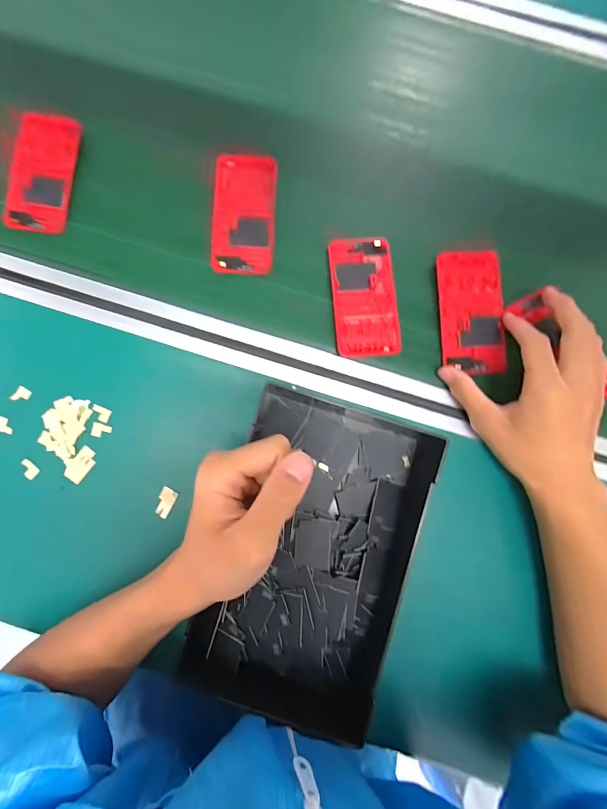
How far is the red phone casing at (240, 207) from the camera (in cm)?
37.1
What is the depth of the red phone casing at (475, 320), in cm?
36.3
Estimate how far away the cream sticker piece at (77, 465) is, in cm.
35.5
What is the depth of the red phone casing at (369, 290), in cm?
36.1
